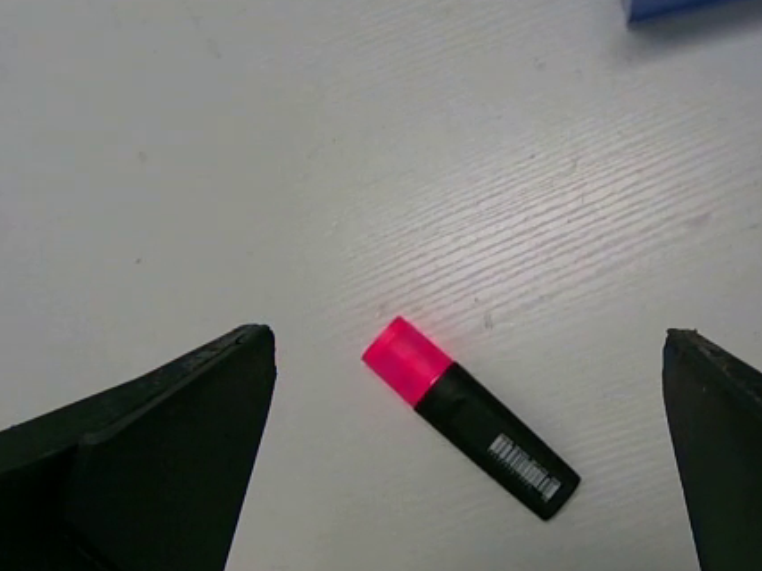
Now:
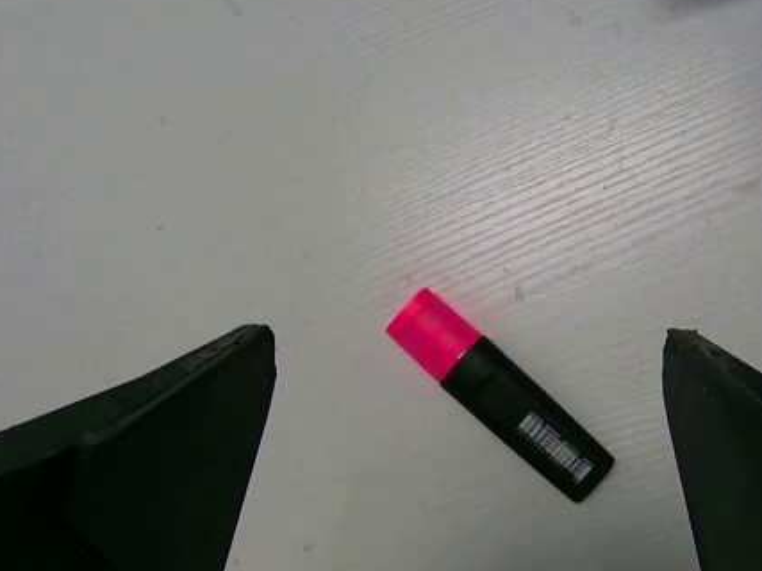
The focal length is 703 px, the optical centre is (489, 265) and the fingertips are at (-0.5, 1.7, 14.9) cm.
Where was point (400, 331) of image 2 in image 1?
[375, 357]
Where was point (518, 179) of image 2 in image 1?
[486, 213]
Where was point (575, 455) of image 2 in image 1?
[544, 475]
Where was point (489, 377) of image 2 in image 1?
[461, 401]
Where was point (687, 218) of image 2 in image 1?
[645, 250]
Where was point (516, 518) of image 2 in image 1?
[488, 537]
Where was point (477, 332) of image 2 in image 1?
[449, 359]
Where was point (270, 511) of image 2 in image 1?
[245, 537]
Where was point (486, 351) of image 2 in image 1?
[457, 376]
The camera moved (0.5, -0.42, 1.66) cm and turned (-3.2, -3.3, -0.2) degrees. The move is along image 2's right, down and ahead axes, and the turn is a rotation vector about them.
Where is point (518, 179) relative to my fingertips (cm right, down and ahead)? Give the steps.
Match in image 1: (486, 213)
Lens distortion: small
With the camera's turn undone = (486, 213) rotated by (3.2, 3.3, 0.2) degrees = (527, 173)
Parallax in x = 527 - 518 = 9 px, too small to triangulate
Depth ≈ 30.1 cm
Right of the camera = (x - centre x) × depth / focal length = (518 - 489) × 30.1 / 703 = 1.2 cm
Down from the camera = (y - centre y) × depth / focal length = (179 - 265) × 30.1 / 703 = -3.7 cm
Offset = (right, down, depth) - fingertips = (1.2, -3.7, 30.1) - (-0.5, 1.7, 14.9) = (1.7, -5.4, 15.2) cm
Would the fingertips close on that exact spot? no
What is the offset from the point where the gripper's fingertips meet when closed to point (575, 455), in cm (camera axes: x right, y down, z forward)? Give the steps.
Match in image 1: (544, 475)
Lens distortion: small
With the camera's turn undone = (544, 475) rotated by (3.2, 3.3, 0.2) degrees = (583, 434)
Parallax in y = 434 - 455 = -21 px
Pixels from centre = 434 - 265 = 169 px
Depth = (focal length × move down - pixels from centre × move ahead) / parallax = (703 × (-0.42) - 169 × 1.66) / (-21) = (-295.26 - 280.54) / (-21) = -575.8 / (-21) = 27.4 cm
Right of the camera = (x - centre x) × depth / focal length = (575 - 489) × 27.4 / 703 = 3.4 cm
Down from the camera = (y - centre y) × depth / focal length = (455 - 265) × 27.4 / 703 = 7.4 cm
Offset = (right, down, depth) - fingertips = (3.4, 7.4, 27.4) - (-0.5, 1.7, 14.9) = (3.9, 5.7, 12.5) cm
Would the fingertips close on that exact spot? no
